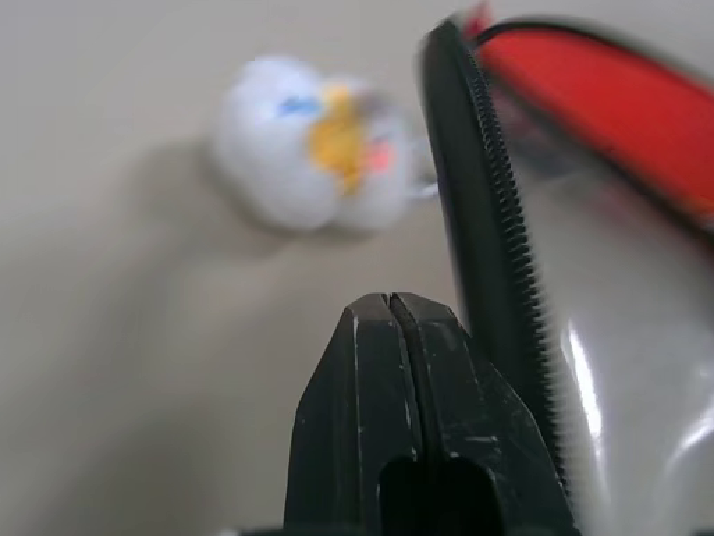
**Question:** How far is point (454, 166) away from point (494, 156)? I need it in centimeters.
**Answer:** about 0.7 cm

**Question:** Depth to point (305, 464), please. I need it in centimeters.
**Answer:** about 6.3 cm

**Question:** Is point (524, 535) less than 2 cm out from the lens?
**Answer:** no

